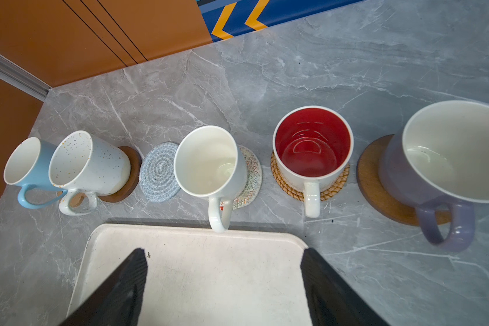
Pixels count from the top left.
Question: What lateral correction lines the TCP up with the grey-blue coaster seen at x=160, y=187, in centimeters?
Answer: 11.7 centimeters to the left

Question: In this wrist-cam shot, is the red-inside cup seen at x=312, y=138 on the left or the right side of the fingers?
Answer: right

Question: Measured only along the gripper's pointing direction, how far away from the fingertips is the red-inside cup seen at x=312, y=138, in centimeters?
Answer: 19.7 centimeters

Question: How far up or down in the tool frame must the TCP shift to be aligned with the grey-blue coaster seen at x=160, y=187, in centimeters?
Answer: 13.7 centimeters down

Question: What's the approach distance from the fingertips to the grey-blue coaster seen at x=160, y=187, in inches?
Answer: 9.0 inches

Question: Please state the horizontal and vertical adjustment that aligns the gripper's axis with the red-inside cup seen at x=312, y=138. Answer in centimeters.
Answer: 12.8 centimeters to the right; 3.3 centimeters down

